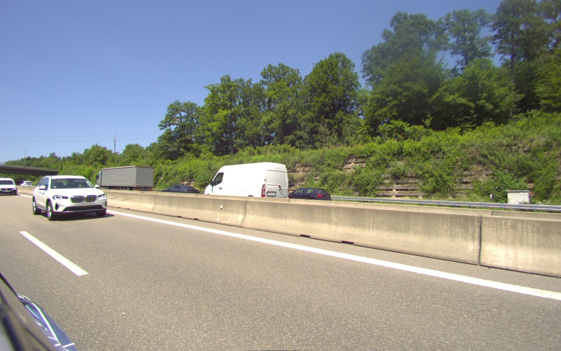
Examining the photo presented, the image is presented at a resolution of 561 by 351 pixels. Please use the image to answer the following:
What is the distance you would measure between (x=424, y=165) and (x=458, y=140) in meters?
3.55

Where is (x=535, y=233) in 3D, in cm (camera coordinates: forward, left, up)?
(450, -400, -88)

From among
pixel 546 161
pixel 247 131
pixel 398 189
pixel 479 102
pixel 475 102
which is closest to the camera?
pixel 546 161

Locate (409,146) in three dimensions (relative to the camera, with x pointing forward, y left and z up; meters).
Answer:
(28.47, -13.04, 2.61)

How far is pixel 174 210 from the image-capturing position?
460 inches

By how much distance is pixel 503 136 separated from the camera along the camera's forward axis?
24018mm

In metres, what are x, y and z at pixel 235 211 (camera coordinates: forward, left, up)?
(9.26, 1.29, -1.16)

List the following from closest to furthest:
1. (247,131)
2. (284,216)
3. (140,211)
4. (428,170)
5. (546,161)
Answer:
(284,216) < (140,211) < (546,161) < (428,170) < (247,131)

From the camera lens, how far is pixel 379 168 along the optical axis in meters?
30.1

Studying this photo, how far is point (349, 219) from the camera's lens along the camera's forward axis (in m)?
6.62

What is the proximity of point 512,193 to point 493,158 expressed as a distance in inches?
134

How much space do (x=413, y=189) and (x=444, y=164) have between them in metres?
3.48

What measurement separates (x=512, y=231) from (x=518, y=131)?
2465 centimetres

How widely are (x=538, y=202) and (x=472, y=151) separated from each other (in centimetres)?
588

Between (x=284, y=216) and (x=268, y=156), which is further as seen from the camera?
(x=268, y=156)

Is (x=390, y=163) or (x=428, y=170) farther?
(x=390, y=163)

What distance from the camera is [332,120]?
52.8 metres

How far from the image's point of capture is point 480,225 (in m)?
5.01

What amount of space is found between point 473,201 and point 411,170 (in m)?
6.09

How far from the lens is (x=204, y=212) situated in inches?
408

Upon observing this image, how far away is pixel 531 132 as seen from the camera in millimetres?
23249

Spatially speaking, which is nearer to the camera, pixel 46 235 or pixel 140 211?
pixel 46 235

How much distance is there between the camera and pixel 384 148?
30083 millimetres
